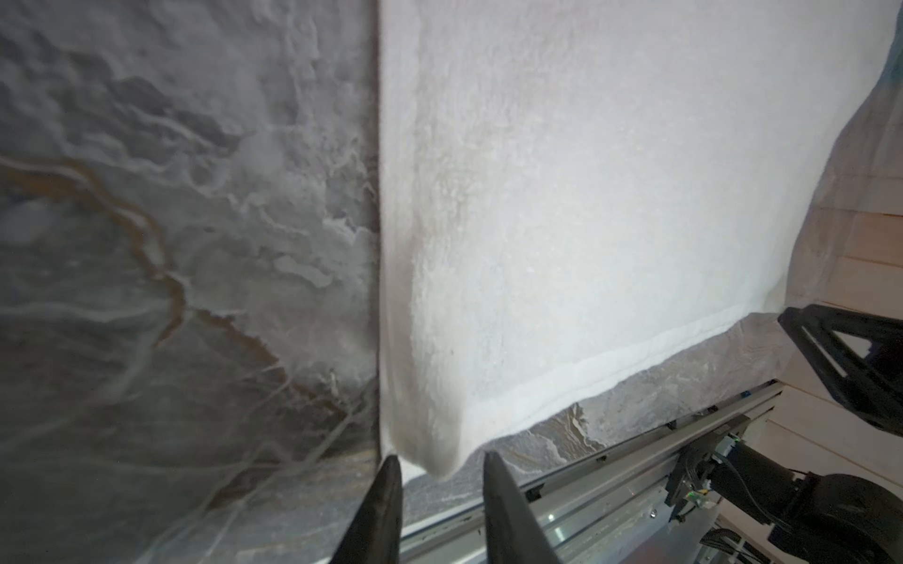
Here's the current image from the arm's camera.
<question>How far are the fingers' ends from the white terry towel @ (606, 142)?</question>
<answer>~113 millimeters.</answer>
